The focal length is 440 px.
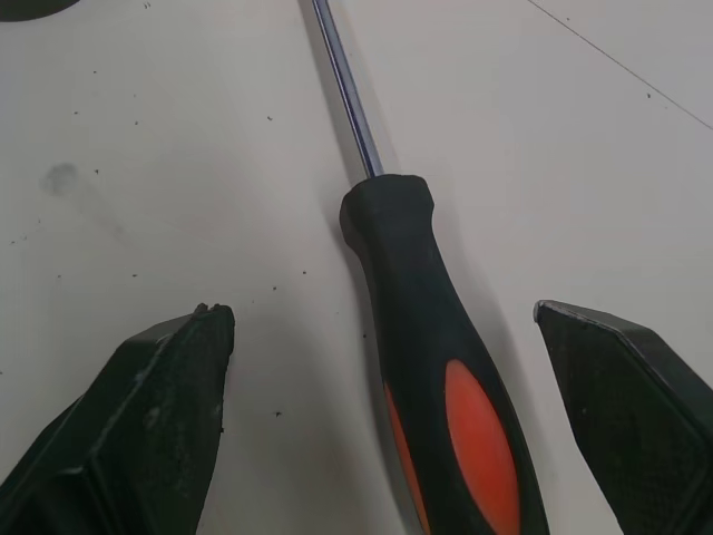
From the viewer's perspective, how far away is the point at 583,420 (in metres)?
0.080

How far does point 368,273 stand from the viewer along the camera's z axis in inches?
4.04

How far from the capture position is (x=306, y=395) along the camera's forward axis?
0.100 meters

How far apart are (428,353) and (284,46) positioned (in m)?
0.105

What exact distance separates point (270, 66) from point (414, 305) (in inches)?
3.48

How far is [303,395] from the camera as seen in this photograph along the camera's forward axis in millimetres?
100

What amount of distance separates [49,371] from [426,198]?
0.310ft

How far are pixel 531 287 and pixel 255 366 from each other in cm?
7.4

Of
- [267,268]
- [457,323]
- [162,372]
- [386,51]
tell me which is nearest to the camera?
[162,372]

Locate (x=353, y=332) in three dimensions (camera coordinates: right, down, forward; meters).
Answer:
(-0.001, 0.015, 0.107)

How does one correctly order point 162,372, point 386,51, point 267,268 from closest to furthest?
point 162,372, point 267,268, point 386,51

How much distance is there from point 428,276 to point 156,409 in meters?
0.058

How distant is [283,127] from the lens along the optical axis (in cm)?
12.5

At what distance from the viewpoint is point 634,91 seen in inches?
5.85

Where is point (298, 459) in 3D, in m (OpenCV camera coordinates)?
(-0.013, 0.041, 0.095)

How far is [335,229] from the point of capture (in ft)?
0.382

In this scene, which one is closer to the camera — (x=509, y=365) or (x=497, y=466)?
(x=497, y=466)

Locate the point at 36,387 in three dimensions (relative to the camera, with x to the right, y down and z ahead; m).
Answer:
(-0.071, 0.026, 0.095)

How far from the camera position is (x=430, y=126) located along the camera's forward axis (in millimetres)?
131

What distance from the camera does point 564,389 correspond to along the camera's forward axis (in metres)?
0.086

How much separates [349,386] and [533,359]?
46mm

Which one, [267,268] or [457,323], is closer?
[457,323]

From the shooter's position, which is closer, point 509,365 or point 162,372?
point 162,372
